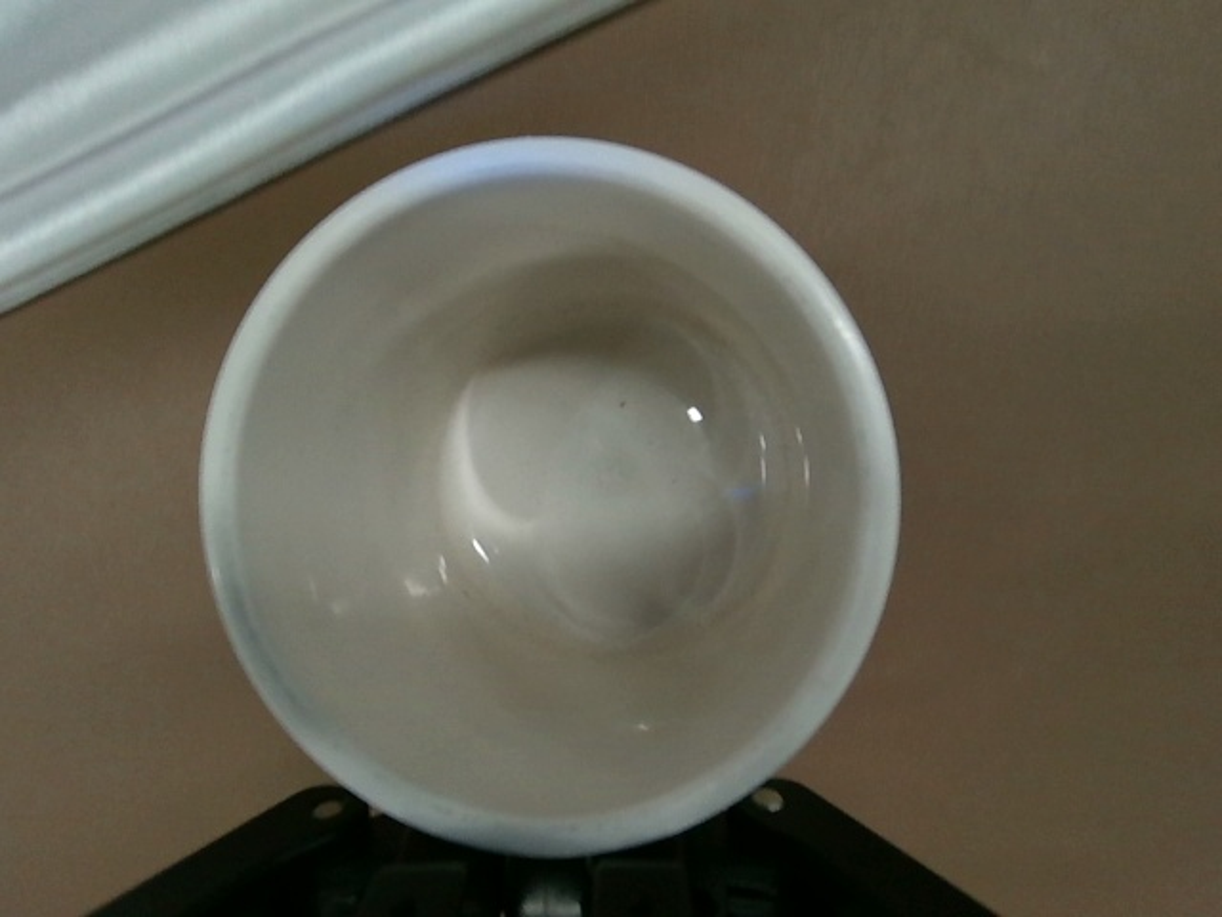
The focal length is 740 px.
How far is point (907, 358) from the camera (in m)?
0.20
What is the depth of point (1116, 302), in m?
0.19
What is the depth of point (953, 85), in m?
0.19
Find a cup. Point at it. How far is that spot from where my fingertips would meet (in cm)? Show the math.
Where the fingertips would meet: pixel (566, 730), depth ≈ 16.4 cm
Cup: pixel (548, 472), depth ≈ 18.9 cm
Forward = object depth − fingertip depth = 18.9 − 16.4 = 2.5 cm
Right of the fingertips ≈ -0.6 cm
Down from the fingertips ≈ -5.7 cm
Total distance = √(forward² + right² + down²) = √(2.5² + (-0.6)² + (-5.7)²) = 6.3 cm
